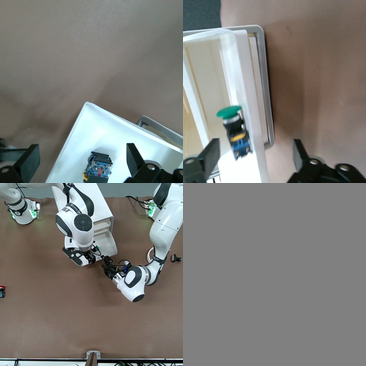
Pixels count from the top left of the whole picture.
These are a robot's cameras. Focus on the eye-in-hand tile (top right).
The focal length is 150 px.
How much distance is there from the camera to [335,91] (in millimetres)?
168

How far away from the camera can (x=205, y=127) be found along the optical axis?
277 mm

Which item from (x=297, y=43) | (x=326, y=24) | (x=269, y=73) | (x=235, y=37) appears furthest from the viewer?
(x=269, y=73)

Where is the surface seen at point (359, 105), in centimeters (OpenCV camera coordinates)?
(8.2, 1.4, 14.7)

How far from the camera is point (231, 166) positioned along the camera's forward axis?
0.294 m

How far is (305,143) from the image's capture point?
24.6cm

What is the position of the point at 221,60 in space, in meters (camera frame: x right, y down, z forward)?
(-0.106, -0.063, 0.288)

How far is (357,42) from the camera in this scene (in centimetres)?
13.5

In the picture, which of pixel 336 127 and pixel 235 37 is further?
pixel 336 127

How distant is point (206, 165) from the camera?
0.115 m

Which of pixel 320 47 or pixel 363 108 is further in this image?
pixel 320 47

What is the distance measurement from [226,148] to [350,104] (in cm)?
24.7

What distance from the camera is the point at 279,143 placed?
1.144 ft

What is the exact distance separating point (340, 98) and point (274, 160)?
311mm

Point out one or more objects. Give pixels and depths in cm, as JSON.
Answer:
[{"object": "green-capped button", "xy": [235, 131], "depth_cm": 22.1}]

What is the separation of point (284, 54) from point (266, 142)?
229mm

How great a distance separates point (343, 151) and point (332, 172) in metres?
0.082

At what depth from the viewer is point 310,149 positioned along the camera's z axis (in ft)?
0.781
